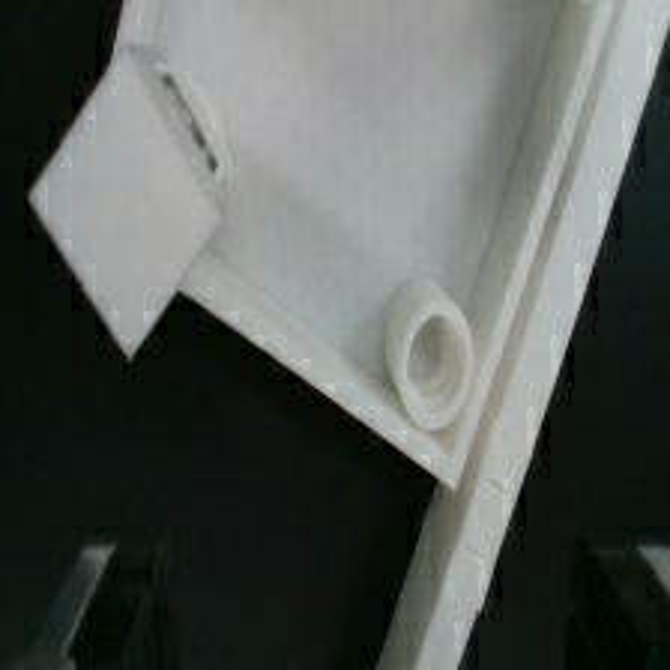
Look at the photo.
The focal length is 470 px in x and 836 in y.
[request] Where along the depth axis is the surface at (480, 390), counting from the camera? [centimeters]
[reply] 20.8 centimeters
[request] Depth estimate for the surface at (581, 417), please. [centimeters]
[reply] 24.8 centimeters
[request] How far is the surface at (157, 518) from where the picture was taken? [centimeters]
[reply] 22.0 centimeters
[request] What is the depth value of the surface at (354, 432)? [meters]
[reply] 0.228 meters
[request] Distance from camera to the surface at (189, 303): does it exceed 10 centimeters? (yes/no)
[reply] yes
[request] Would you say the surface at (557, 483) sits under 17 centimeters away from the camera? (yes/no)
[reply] no
